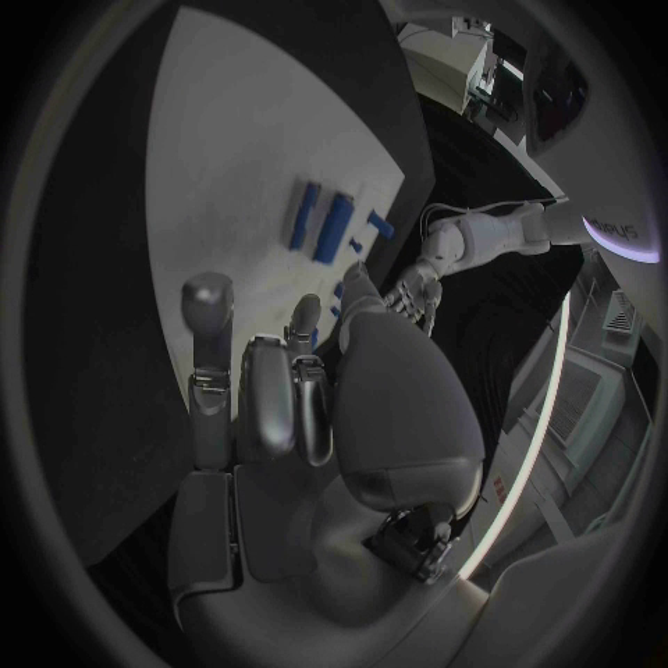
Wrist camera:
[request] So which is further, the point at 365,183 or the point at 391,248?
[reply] My answer is the point at 391,248.
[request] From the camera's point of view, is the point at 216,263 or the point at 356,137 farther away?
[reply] The point at 356,137 is farther.
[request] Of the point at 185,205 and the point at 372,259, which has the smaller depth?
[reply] Should be the point at 185,205.
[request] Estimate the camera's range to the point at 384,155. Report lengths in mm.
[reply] Estimated at 226mm.
